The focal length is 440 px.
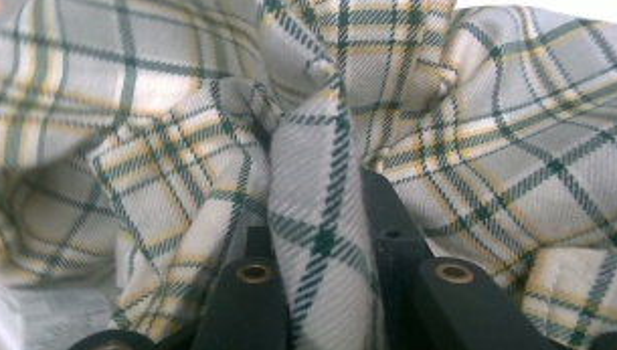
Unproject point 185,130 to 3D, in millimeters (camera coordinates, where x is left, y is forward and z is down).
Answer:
(28, 99, -10)

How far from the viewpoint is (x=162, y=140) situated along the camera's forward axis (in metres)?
0.10

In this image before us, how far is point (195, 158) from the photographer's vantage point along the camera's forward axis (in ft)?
0.33

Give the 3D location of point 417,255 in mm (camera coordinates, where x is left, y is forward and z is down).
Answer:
(-19, 78, 14)

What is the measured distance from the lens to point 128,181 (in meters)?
0.10

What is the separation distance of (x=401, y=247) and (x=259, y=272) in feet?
0.08

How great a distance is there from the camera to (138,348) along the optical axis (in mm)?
60

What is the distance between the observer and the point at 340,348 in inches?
2.57

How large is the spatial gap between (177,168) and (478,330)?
0.07 metres

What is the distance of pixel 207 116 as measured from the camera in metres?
0.10

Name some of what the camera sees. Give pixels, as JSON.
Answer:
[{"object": "cloth", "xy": [490, 144]}]

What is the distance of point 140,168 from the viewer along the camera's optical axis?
100 mm

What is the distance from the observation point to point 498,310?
6.3 centimetres
